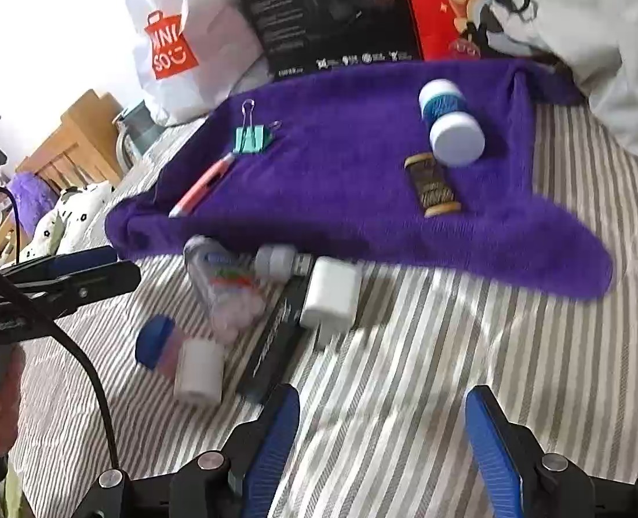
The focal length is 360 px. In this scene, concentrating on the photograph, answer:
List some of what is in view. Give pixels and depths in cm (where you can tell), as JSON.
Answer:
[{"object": "white charger", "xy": [331, 291], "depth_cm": 17.7}, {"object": "blue-and-white tube", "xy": [448, 123], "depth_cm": 20.9}, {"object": "clear pouch", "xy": [227, 289]}, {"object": "purple towel", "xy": [352, 183], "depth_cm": 25.7}, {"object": "black-and-gold stick", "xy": [431, 185], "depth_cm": 21.2}, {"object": "blue-capped tube", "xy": [155, 340], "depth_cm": 19.8}]

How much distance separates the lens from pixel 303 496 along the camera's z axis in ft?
0.463

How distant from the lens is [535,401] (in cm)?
12.7

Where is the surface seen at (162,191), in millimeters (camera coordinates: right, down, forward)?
(-158, -69, 329)

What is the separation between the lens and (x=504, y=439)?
73mm

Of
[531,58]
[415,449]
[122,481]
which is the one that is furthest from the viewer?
[531,58]

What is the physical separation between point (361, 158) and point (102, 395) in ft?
0.912

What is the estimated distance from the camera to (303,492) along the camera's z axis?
14.3 cm

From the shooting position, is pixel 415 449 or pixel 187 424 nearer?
pixel 415 449

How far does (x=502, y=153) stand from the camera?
22.1 cm

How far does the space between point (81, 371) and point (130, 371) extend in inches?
3.31

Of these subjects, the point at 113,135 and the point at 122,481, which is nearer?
the point at 122,481

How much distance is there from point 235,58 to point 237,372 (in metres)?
0.420

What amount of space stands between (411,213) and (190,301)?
6.68 inches

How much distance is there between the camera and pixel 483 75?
0.843ft

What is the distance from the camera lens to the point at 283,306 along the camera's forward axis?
202 millimetres

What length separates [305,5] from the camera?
0.352 meters

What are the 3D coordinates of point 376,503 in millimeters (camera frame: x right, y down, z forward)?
(21, 106, 128)
